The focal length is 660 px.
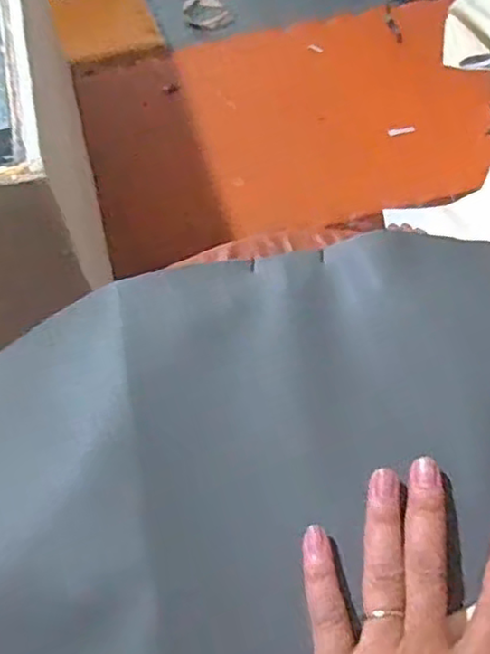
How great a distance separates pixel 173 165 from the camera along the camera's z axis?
41.10 inches

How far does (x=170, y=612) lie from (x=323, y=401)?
12.8 cm

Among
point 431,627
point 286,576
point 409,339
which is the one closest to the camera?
point 431,627

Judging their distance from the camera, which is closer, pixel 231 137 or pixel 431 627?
pixel 431 627

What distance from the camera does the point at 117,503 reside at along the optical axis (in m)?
0.35

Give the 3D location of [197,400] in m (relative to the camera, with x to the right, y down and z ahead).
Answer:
(-0.024, 0.038, 0.373)

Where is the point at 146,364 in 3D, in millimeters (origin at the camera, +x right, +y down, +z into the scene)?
(-53, 19, 380)

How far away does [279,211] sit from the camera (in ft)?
3.33

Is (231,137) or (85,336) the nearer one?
(85,336)

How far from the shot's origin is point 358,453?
0.38 meters

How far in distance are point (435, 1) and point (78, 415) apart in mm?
1170

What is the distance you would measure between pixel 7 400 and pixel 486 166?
0.85 metres

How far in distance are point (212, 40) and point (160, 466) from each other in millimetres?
1032

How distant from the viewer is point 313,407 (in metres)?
0.38

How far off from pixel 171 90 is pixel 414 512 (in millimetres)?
940

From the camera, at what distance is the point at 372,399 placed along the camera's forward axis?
380mm

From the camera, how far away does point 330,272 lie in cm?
40.4

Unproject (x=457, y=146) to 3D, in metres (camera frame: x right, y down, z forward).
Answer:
(0.350, -0.298, 1.029)

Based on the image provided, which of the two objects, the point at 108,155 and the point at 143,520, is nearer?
the point at 143,520

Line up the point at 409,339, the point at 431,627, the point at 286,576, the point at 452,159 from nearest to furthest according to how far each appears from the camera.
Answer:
the point at 431,627, the point at 286,576, the point at 409,339, the point at 452,159

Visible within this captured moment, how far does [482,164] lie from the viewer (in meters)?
1.00

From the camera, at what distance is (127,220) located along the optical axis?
1.00 metres

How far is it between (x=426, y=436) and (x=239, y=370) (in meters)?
0.11
